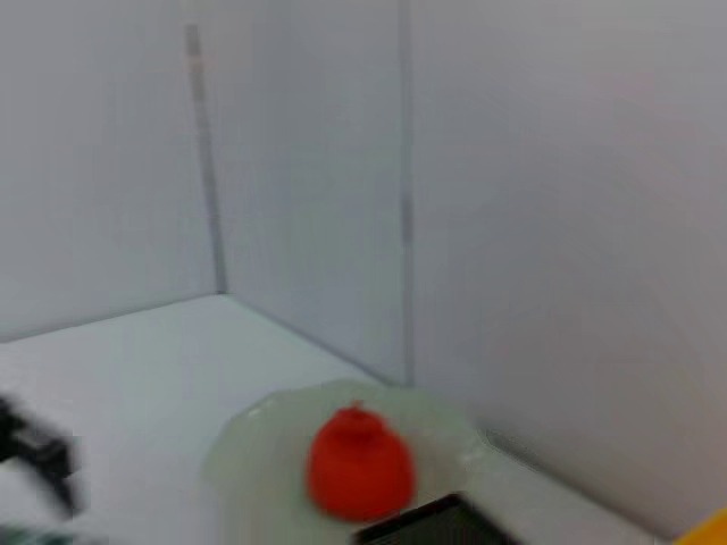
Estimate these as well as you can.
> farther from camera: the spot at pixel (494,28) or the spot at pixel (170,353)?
The spot at pixel (170,353)
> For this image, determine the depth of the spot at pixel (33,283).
Approximately 857 millimetres
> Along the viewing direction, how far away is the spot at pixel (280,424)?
Approximately 580 millimetres
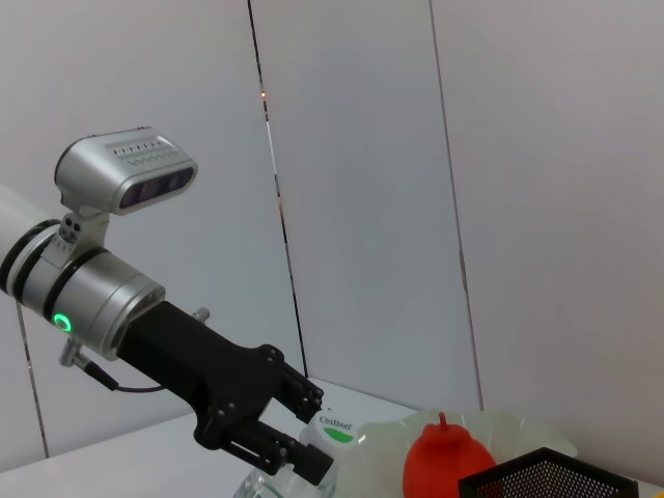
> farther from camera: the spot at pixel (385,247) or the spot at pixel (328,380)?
The spot at pixel (328,380)
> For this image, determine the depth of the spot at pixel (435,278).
Approximately 744 millimetres
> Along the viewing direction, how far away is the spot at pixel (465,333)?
Approximately 719 millimetres
